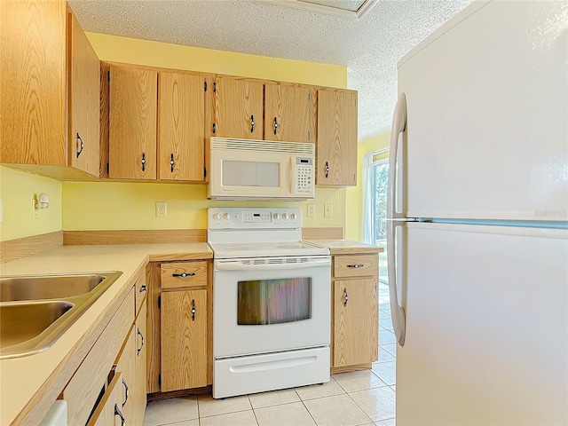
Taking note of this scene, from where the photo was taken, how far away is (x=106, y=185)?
2336 millimetres

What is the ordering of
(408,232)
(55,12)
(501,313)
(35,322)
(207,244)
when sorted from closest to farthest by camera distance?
(501,313) → (35,322) → (408,232) → (55,12) → (207,244)

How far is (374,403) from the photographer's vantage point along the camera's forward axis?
1.98m

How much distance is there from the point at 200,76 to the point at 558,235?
2.16m

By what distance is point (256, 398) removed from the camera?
2014 millimetres

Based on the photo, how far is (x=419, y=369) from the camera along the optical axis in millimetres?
1101

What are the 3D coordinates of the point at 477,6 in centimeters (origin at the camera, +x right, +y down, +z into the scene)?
(50, -54, 85)

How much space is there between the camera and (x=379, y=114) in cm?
412

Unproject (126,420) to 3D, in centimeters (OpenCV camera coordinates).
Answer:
(-58, 76, 120)

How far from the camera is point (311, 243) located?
246 centimetres

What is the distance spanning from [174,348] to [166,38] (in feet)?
6.94

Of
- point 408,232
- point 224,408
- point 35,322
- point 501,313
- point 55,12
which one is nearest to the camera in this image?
point 501,313

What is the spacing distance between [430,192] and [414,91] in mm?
357

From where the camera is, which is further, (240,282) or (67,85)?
(240,282)

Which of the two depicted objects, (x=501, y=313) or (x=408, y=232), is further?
(x=408, y=232)

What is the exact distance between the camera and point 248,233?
8.20ft

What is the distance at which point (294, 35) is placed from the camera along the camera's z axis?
2336 mm

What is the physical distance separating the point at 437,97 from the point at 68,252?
79.5 inches

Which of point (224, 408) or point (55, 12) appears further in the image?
point (224, 408)

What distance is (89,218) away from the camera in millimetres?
2303

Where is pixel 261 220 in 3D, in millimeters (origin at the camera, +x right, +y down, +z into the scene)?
(-174, 58, 2527)

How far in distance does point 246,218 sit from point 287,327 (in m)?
0.85

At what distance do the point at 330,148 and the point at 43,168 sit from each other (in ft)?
5.90
